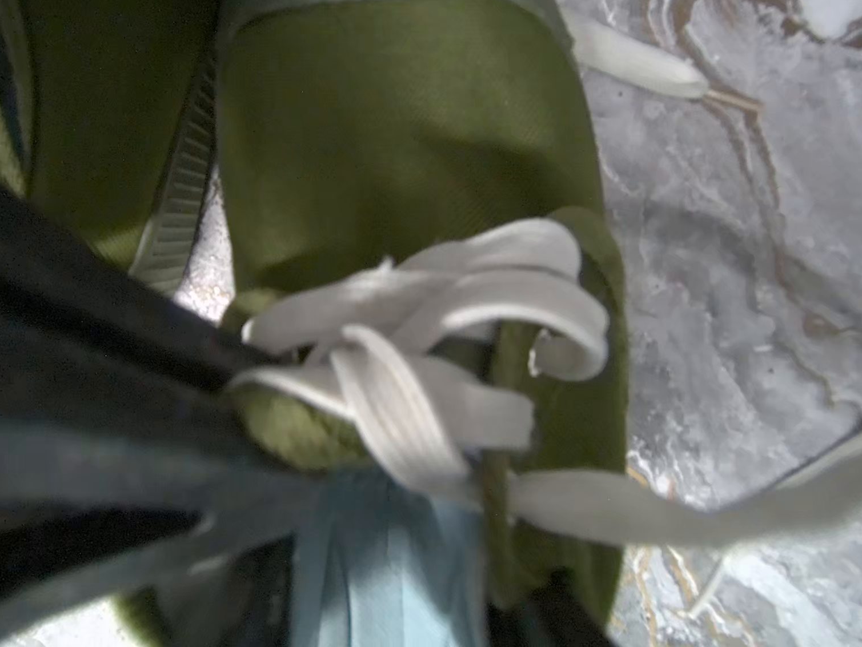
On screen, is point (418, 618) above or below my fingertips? below
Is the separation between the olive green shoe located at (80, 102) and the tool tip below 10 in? yes
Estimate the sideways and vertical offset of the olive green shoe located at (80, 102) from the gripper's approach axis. left: 3.2 in; up: 3.4 in
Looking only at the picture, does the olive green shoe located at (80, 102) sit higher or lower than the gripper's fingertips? higher
